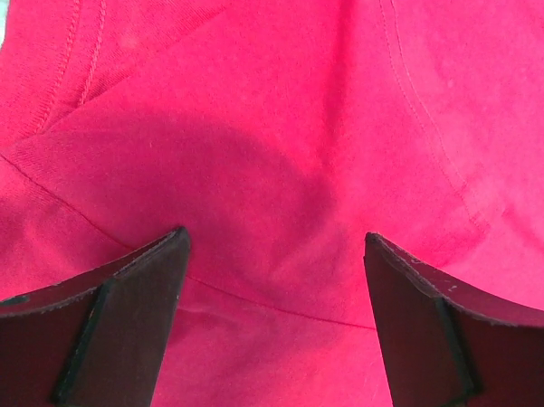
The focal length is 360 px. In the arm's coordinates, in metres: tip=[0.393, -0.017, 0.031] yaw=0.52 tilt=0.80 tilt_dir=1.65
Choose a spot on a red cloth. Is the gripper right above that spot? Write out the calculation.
Red cloth: at (282, 117)
Going straight down, the gripper lands at: (262, 230)
Gap right in the image ~ 0.010 m
Gap up in the image ~ 0.051 m
Image right, in the arm's axes = (cos(yaw), sin(yaw)) = (cos(0.52), sin(0.52)) = (0.868, 0.497)
Image up, in the arm's axes = (-sin(yaw), cos(yaw)) = (-0.497, 0.868)
Move = gap right * image right + gap up * image up = 0.010 * (0.868, 0.497) + 0.051 * (-0.497, 0.868) = (-0.017, 0.049) m
Target = tip + move = (0.393, -0.017) + (-0.017, 0.049) = (0.376, 0.032) m
Distance to move = sqrt((-0.017)**2 + 0.049**2) = 0.052 m
Lined up (within 0.02 m)? 0.052 >= 0.02, so no
